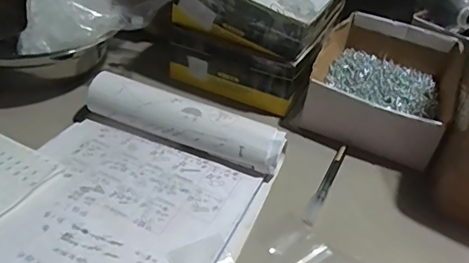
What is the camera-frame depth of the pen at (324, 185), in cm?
47.8
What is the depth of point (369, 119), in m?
0.582
